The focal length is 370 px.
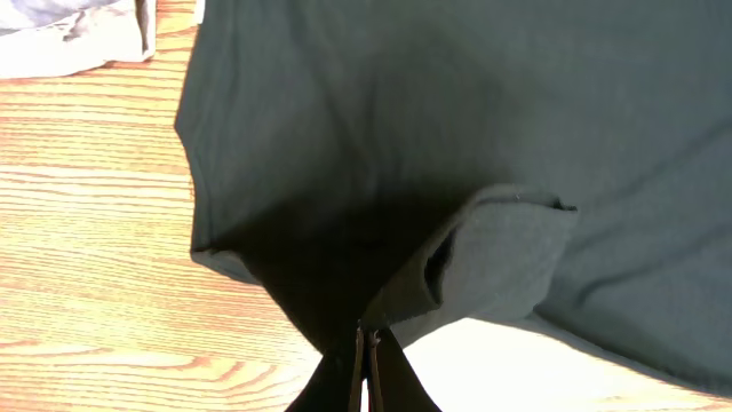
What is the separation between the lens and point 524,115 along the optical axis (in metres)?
0.271

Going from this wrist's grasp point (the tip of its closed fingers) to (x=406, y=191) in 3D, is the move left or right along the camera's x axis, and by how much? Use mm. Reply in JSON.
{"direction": "right", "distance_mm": 31}

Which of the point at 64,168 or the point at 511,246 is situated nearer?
the point at 511,246

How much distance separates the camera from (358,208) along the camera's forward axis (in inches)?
11.50

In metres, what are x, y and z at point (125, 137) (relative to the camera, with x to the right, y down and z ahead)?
(-0.195, -0.056, 0.297)

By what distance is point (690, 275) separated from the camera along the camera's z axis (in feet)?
0.923

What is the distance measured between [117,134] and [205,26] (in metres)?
0.113

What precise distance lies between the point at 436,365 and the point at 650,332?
0.171 metres

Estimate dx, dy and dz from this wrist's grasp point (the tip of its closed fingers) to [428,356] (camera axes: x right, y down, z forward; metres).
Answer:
(0.052, 0.092, 0.215)

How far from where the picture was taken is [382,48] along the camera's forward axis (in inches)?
10.65

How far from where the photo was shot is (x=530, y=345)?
302mm

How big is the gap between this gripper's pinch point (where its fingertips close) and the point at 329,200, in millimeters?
203

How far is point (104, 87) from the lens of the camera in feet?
0.955

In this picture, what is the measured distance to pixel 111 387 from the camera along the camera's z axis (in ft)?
1.116

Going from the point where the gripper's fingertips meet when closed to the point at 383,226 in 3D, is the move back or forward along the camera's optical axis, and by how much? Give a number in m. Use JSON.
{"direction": "forward", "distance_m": 0.197}

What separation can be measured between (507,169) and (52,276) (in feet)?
1.300

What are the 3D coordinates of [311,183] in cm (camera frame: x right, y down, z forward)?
(-4.3, -1.8, 29.1)

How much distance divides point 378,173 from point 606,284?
0.648 ft

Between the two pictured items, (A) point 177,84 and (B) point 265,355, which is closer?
(A) point 177,84

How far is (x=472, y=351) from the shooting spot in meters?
0.307

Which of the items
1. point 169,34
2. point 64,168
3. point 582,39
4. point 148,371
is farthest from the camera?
point 148,371

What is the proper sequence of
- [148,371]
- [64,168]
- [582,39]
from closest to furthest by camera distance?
1. [582,39]
2. [64,168]
3. [148,371]

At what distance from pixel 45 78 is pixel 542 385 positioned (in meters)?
0.476

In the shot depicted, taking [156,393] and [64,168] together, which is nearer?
[64,168]

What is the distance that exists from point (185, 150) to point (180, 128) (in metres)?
0.017

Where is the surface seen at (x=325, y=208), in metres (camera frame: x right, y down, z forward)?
(-0.033, 0.002, 0.294)

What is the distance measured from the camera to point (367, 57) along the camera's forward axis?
27.2cm
